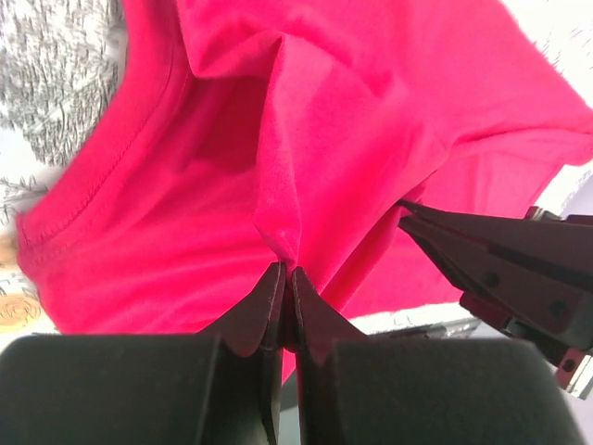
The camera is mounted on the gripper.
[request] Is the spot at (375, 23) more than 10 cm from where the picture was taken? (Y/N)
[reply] Y
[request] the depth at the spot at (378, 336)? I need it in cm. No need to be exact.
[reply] around 49 cm
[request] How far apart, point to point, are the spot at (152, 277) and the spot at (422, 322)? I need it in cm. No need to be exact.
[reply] around 48 cm
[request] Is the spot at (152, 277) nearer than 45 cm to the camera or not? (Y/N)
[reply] Y
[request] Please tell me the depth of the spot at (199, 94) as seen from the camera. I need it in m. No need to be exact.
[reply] around 0.17 m
